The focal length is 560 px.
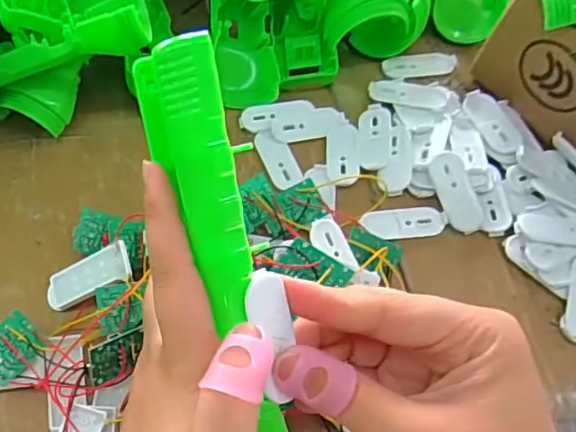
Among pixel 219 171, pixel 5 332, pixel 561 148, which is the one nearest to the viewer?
pixel 219 171

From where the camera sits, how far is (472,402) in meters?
0.192

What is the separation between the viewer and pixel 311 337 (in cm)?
21.4

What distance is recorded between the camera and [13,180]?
332mm

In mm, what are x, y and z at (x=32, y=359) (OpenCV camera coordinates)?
(-130, 72, 256)

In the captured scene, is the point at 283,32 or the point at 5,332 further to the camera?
the point at 283,32

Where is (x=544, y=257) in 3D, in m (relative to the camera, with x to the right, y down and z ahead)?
(0.140, 0.028, 0.355)

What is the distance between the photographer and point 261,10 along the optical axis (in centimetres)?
41.3

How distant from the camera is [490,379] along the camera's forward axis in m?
0.196

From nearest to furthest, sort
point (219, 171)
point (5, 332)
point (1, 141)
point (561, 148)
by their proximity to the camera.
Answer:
point (219, 171) → point (5, 332) → point (1, 141) → point (561, 148)

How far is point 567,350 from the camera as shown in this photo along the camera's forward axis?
1.085 ft

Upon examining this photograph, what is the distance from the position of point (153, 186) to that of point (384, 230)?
0.192 meters

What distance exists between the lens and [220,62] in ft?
1.284

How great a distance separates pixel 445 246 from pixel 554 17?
0.134m

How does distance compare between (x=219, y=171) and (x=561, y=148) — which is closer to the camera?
(x=219, y=171)

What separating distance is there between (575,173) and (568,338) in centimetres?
11.5

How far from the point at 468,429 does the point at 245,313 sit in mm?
81

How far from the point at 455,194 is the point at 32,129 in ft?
0.874

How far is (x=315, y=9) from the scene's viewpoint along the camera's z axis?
0.408 meters

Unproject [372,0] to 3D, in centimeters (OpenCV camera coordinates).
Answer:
(4.7, -13.1, 40.8)

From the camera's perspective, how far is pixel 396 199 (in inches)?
14.56

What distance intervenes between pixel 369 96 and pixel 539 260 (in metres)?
0.151

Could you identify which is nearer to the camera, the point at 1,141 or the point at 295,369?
the point at 295,369
